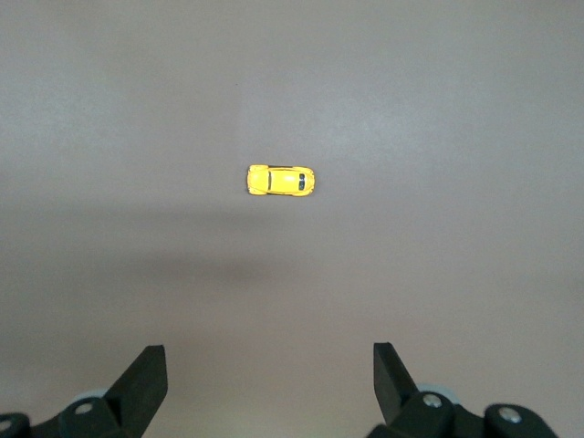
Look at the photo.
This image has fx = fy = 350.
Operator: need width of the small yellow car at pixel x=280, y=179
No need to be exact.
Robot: ~4 cm.
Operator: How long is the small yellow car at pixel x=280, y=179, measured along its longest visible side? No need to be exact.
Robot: ~11 cm.
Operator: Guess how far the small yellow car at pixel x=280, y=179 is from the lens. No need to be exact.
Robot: ~54 cm.
